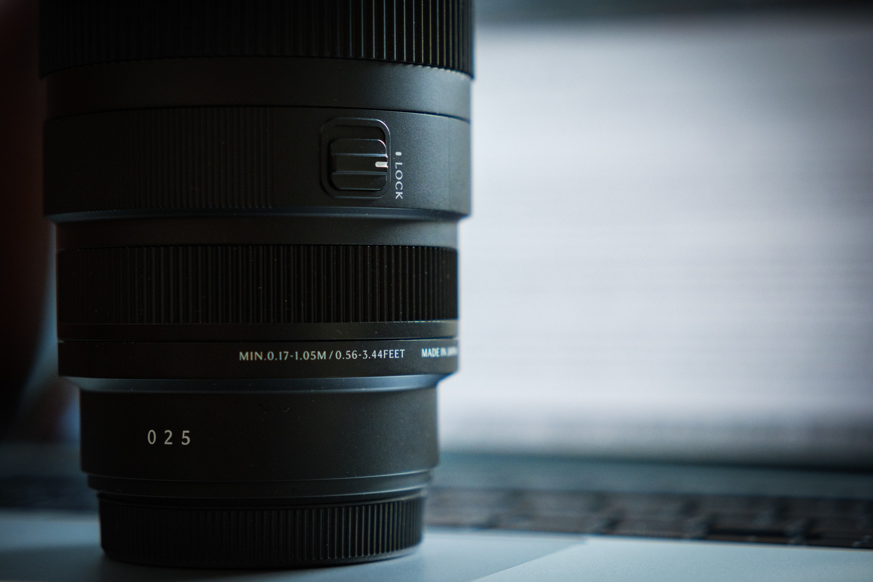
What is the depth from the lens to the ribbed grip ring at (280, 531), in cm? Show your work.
Edge pixels: (101, 533), (421, 531)
Actual size across the view ≈ 5.5 cm
Apparent size = √((421 - 101)² + (533 - 531)²) = 320 px
Focal length ≈ 1820 px
Distance from the camera = focal length · actual size / apparent size = 1820 · 5.5 / 320 = 31.3 cm
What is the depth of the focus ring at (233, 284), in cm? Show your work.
Edge pixels: (58, 284), (455, 284)
Actual size across the view ≈ 6.9 cm
Apparent size = 455 - 58 = 397 px
Distance from the camera = focal length · actual size / apparent size = 1820 · 6.9 / 397 = 31.6 cm
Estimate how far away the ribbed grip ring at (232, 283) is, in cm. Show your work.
Edge pixels: (57, 283), (455, 283)
Actual size across the view ≈ 6.9 cm
Apparent size = 455 - 57 = 398 px
Distance from the camera = focal length · actual size / apparent size = 1820 · 6.9 / 398 = 31.6 cm
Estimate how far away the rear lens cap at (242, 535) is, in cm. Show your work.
Edge pixels: (101, 533), (423, 531)
Actual size across the view ≈ 5.6 cm
Apparent size = √((423 - 101)² + (533 - 531)²) = 322 px
Distance from the camera = focal length · actual size / apparent size = 1820 · 5.6 / 322 = 31.7 cm
